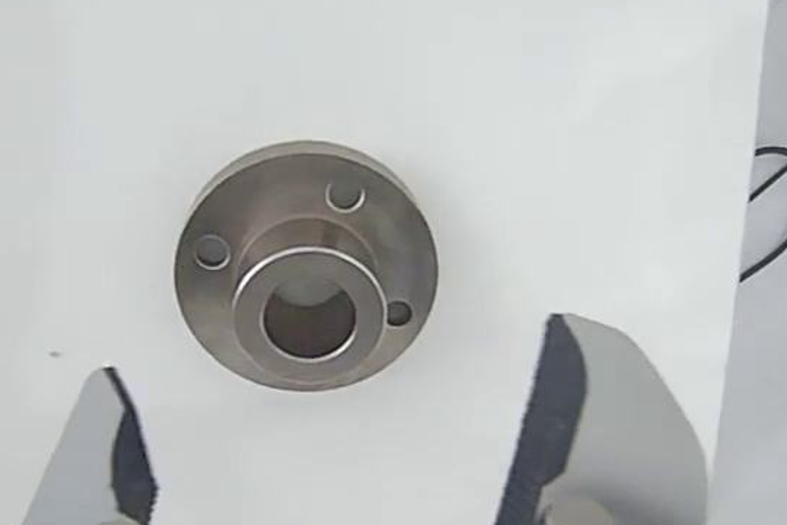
Give your best guess for how wide the grey steel flange at (306, 269) is. (Unit: millimetres) A rough figure will do.
Answer: 53 mm
Tell me the distance from the viewpoint to the grey steel flange at (306, 269). (Unit: millimetres) A rough figure will do.
Answer: 132 mm
